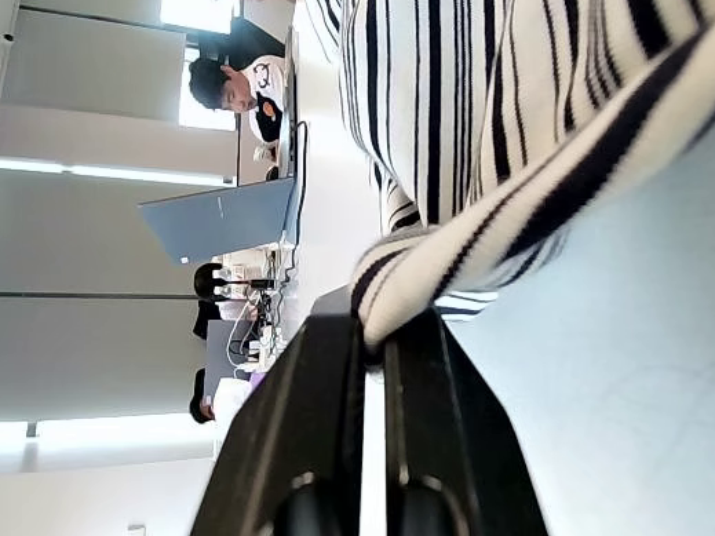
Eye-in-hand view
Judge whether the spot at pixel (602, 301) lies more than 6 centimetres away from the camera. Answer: Yes.
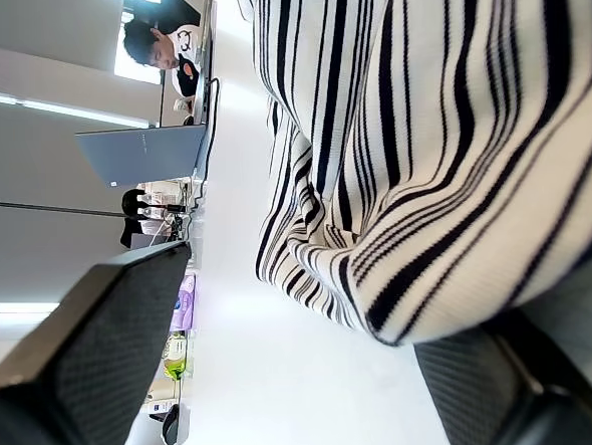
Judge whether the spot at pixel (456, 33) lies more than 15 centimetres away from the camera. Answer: No.
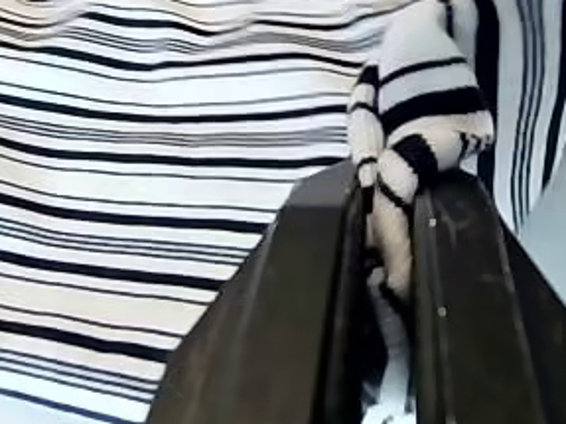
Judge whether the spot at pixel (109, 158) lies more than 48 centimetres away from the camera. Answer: No.
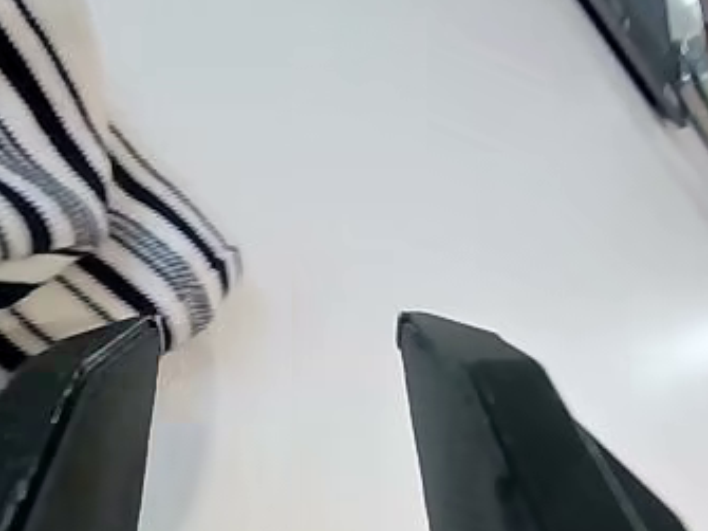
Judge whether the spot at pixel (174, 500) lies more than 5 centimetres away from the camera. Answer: Yes.
